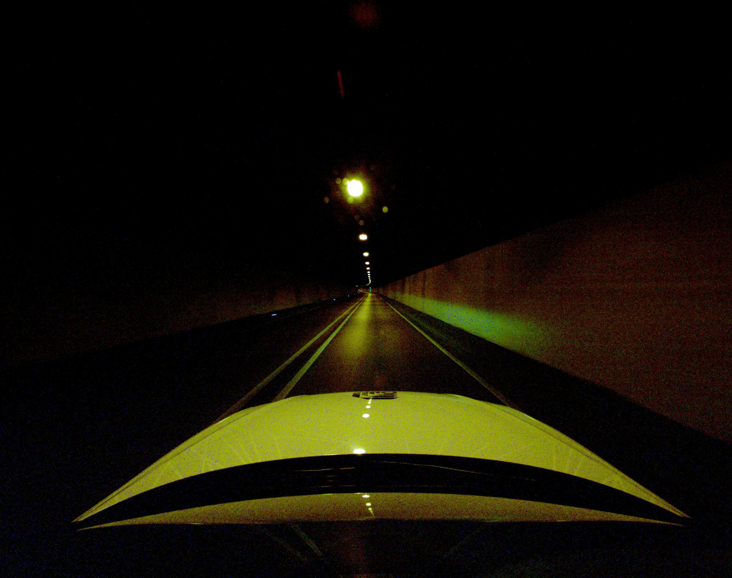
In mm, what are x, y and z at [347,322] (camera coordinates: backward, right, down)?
(-13504, -1157, 1717)

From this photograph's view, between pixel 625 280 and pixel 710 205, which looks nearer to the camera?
pixel 710 205

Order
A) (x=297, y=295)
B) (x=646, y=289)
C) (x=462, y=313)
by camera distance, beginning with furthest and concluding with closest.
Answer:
(x=297, y=295) > (x=462, y=313) > (x=646, y=289)

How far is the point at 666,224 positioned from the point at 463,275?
22.0 ft

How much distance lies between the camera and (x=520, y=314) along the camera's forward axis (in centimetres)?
590

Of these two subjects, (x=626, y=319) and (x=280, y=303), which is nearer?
(x=626, y=319)

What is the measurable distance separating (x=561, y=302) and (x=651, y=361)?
1652 mm

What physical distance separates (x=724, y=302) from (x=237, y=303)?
14128mm

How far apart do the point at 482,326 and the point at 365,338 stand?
11.8 ft

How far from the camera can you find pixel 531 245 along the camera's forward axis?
556cm

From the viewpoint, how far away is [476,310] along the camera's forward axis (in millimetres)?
8385

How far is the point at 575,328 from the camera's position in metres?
4.30

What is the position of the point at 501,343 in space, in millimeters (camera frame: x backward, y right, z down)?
(-6697, 3202, 1358)

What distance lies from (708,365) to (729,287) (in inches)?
29.3

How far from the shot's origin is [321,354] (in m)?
6.81

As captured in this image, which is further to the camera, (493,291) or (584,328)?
(493,291)

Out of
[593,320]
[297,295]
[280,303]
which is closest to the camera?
[593,320]

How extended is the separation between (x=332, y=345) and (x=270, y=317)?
8126mm

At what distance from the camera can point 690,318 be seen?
2768 mm

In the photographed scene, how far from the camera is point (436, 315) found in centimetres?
1360

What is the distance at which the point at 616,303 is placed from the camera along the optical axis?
3.61 m

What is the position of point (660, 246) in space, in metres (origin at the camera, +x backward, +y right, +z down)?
(-3.08, 3.26, -0.45)

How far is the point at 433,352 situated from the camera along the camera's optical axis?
6814 mm
